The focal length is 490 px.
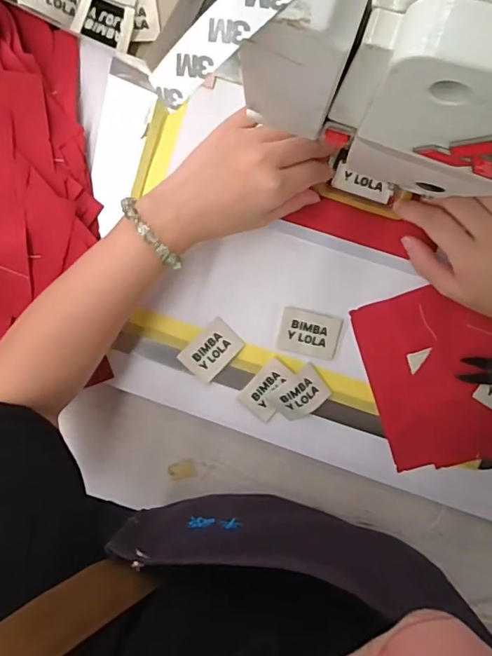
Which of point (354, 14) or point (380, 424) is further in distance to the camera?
point (380, 424)

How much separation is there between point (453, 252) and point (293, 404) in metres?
0.17

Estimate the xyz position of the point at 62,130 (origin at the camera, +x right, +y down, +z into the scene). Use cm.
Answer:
(-14.8, -15.9, 39.1)

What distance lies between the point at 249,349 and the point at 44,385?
166 mm

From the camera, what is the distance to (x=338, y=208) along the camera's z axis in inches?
15.53

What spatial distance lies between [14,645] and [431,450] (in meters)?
0.34

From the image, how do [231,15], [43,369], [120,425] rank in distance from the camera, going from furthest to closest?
[120,425] > [43,369] > [231,15]

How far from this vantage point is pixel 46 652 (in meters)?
0.22

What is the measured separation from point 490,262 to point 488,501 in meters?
0.23

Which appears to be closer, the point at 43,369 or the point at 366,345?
the point at 43,369

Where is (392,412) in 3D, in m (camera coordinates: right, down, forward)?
(0.127, 0.074, 0.423)

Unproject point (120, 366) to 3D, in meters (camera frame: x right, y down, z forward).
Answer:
(-0.109, 0.033, 0.421)

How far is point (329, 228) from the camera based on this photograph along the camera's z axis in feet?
1.30

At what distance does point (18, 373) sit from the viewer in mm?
337

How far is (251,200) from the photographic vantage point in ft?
1.11

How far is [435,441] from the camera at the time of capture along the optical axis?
0.42 meters

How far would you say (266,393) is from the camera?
420 millimetres

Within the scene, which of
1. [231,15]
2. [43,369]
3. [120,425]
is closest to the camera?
[231,15]

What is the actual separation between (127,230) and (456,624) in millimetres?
352

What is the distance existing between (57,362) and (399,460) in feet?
0.97

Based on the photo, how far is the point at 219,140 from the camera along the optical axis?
13.41 inches

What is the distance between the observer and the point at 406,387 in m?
0.42

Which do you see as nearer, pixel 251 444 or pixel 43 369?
pixel 43 369
